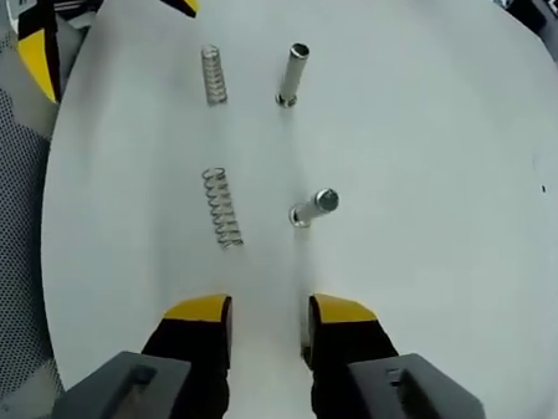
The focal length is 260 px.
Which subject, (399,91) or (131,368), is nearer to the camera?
(131,368)

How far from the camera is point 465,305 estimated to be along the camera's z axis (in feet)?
0.60

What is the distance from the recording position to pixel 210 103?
0.603 feet

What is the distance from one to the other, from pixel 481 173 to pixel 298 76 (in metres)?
0.21

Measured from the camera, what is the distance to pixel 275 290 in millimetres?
166

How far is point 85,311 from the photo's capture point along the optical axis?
143mm

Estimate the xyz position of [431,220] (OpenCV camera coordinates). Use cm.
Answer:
(12.6, 1.2, 19.2)

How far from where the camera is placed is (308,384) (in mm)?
156

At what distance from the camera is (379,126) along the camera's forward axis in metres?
0.20

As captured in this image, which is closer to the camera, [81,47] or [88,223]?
[88,223]

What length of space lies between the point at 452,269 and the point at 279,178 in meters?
0.17

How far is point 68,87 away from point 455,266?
388 millimetres

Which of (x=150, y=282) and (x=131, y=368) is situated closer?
(x=131, y=368)

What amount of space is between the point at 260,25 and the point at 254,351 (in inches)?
10.73

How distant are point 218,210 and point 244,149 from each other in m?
0.05

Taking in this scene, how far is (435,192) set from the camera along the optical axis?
19.8 cm

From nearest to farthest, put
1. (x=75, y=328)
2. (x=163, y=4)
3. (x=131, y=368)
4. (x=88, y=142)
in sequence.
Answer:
(x=131, y=368), (x=75, y=328), (x=88, y=142), (x=163, y=4)

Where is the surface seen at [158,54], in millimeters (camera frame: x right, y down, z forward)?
(-106, -137, 187)

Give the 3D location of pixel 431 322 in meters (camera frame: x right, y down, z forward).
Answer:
(0.126, 0.095, 0.176)

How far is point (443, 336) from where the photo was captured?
0.576 feet

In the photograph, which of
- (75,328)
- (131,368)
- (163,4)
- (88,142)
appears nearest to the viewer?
(131,368)

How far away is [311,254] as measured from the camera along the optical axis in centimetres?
17.3

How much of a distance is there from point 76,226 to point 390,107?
0.28m
